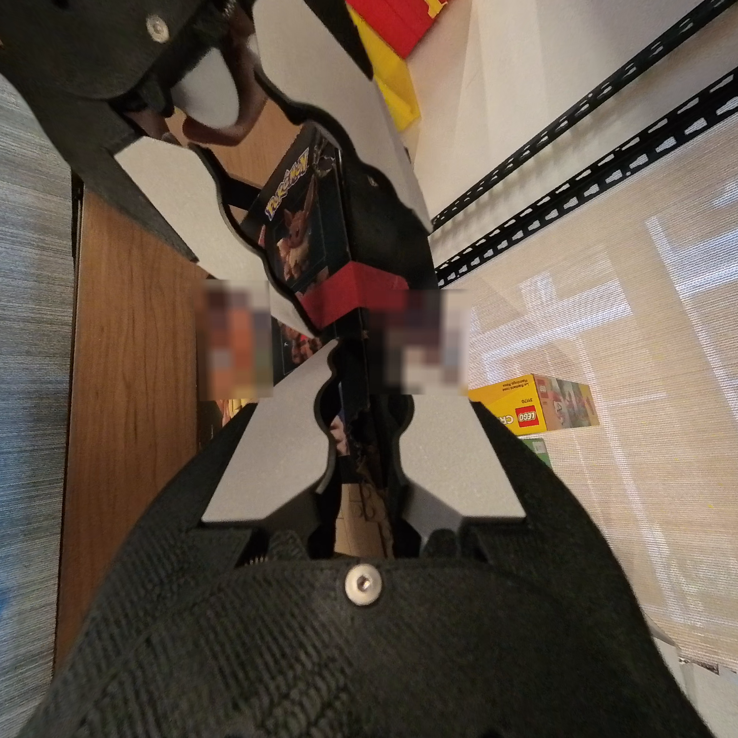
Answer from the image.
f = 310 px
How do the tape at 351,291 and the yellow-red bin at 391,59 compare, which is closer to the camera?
tape
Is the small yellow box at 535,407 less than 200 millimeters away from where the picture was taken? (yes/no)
no
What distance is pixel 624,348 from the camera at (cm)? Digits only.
46.9
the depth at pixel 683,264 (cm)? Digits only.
42.1
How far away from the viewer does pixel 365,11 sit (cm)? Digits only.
69.4
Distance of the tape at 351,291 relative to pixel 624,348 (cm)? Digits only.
50.4
